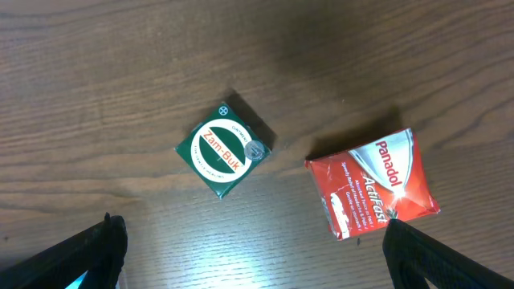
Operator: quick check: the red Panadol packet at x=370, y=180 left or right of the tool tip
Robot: right
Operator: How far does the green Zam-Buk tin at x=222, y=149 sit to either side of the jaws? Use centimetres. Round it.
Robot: left by 3
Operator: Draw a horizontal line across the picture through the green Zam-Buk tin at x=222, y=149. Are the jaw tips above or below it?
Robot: below
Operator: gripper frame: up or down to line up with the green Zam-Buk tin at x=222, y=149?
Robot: down
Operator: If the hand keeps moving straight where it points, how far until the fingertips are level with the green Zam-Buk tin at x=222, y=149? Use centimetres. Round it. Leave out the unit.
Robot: 14
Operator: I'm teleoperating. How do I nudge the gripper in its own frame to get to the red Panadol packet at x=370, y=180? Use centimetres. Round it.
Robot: right by 9, down by 4, forward by 11
